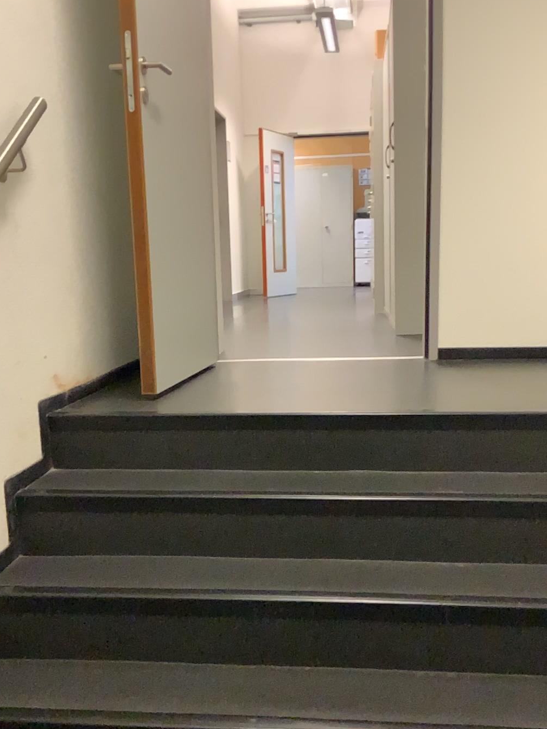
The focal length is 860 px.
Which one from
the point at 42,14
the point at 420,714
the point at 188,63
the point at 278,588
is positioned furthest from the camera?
the point at 188,63

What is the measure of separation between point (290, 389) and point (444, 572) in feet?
3.58

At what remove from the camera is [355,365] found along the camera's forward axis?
3377 mm

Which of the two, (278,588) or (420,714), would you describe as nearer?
(420,714)

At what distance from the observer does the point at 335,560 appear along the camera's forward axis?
7.05 feet

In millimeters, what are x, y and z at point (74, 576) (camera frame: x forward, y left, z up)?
(2095, 491, -523)

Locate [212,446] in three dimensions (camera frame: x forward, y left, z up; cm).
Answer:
(247, 17, -24)

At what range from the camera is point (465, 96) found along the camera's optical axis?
11.4 feet

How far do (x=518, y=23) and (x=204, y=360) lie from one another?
1797 millimetres

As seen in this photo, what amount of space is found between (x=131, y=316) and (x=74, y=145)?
651 millimetres

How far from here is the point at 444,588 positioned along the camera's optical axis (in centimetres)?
199

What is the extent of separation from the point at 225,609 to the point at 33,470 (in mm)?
762

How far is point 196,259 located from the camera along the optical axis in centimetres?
309

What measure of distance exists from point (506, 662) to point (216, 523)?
31.6 inches

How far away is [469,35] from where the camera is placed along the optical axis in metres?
3.45

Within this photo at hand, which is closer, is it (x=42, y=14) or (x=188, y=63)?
(x=42, y=14)

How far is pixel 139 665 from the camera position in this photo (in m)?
1.98

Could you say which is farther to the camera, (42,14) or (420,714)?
(42,14)

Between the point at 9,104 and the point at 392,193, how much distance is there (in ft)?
10.1

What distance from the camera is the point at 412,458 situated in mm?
2407

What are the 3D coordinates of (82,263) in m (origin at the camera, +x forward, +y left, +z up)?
(2.97, 0.65, 0.35)

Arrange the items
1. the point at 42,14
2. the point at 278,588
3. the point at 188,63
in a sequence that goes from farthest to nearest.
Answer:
the point at 188,63 > the point at 42,14 > the point at 278,588

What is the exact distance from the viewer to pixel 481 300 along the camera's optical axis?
3.55 m
